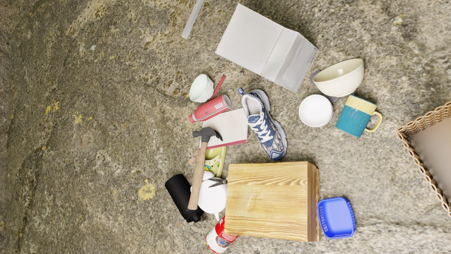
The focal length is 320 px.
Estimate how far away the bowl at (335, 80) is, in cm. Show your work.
Edge pixels: (314, 83), (363, 63)
Actual span across the view ≈ 16.2 cm
Span in the image = sqrt((363 - 314)^2 + (83 - 63)^2) = 53 px
Depth = focal length * actual span / span in the image = 320 * 16.2 / 53 = 97.8 cm
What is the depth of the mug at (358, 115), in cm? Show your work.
Edge pixels: (342, 109), (379, 125)
Actual span across the view ≈ 11.9 cm
Span in the image = sqrt((379 - 342)^2 + (125 - 109)^2) = 40 px
Depth = focal length * actual span / span in the image = 320 * 11.9 / 40 = 95.2 cm
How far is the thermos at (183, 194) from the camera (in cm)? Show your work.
Edge pixels: (172, 176), (198, 221)
Actual span across the view ≈ 20.5 cm
Span in the image = sqrt((198 - 172)^2 + (221 - 176)^2) = 52 px
Depth = focal length * actual span / span in the image = 320 * 20.5 / 52 = 126.2 cm
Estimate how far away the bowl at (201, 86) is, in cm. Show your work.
Edge pixels: (201, 73), (201, 102)
Actual span across the view ≈ 11.5 cm
Span in the image = 102 - 73 = 29 px
Depth = focal length * actual span / span in the image = 320 * 11.5 / 29 = 126.9 cm
